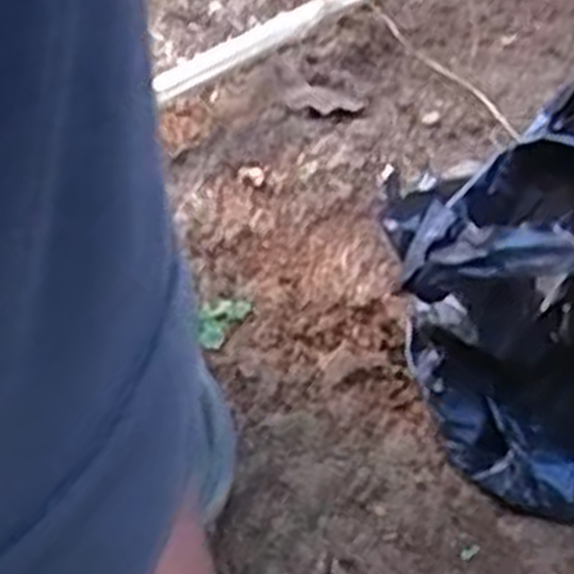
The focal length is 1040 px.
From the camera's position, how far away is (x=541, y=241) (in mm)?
389

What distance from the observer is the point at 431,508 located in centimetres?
48.3

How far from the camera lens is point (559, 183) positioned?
1.709 ft

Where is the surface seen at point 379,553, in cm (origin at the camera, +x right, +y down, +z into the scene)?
(4.2, 12.3, 46.4)

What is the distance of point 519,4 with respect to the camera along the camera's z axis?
2.577ft

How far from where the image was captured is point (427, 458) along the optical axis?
50.3 centimetres

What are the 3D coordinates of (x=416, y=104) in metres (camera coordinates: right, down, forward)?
(0.086, -0.117, 0.698)

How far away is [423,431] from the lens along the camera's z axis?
1.683 feet

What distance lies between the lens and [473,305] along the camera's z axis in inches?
18.98

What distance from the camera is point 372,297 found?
57.2 centimetres

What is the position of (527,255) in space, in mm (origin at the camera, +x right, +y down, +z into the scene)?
(90, -11, 389)

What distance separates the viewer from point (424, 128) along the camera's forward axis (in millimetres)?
676
